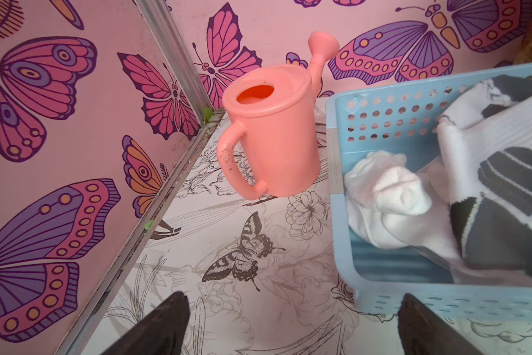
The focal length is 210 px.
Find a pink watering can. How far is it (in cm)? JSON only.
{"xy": [270, 98], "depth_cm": 20.0}
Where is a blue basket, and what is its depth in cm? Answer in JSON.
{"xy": [386, 117], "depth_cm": 26.2}
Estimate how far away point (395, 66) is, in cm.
39.1
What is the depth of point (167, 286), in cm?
23.1
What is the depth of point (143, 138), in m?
0.365
